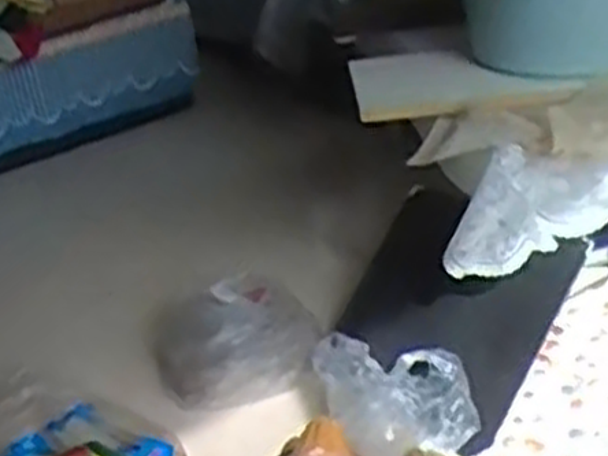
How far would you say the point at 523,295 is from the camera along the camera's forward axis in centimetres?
149.5

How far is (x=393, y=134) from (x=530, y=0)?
109.1 cm

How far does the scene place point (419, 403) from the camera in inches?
57.10

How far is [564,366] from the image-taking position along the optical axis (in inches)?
66.10

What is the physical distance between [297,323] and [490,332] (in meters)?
0.318

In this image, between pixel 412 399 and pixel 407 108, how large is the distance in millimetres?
432

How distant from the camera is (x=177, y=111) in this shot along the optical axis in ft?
9.333

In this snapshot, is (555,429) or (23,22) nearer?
(555,429)

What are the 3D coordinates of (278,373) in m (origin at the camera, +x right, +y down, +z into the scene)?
(-0.041, 0.233, 1.657)

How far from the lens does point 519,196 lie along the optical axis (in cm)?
144.5

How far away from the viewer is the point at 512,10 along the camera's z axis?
66.74 inches

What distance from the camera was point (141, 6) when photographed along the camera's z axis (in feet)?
9.157

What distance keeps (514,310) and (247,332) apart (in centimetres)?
41.2

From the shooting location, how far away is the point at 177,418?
158.7cm

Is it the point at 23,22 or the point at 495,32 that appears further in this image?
the point at 23,22

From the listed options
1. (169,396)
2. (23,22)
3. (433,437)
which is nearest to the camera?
(433,437)

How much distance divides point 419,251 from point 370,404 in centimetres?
35.1

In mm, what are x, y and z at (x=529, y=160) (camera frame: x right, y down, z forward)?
(305, -91, 1432)

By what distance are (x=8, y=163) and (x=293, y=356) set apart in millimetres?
1146

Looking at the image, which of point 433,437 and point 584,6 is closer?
point 433,437

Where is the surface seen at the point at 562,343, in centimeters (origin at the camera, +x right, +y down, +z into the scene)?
(42.7, 19.1, 173.8)

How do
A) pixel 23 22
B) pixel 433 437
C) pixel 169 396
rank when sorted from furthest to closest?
pixel 23 22, pixel 169 396, pixel 433 437

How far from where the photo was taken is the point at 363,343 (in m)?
1.647
